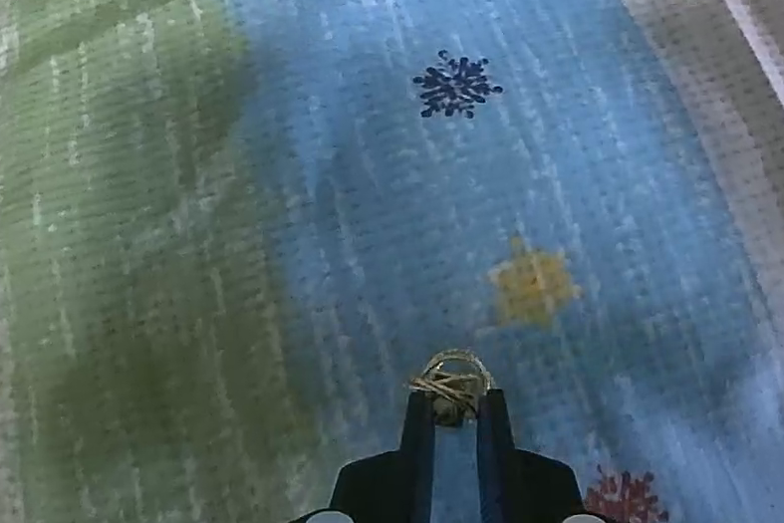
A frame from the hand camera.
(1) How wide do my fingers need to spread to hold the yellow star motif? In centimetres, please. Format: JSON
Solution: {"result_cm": 1.9}
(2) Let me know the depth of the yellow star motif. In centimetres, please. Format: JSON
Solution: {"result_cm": 14.7}
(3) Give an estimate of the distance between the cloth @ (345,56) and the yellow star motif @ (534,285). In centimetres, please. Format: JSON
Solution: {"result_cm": 8.3}
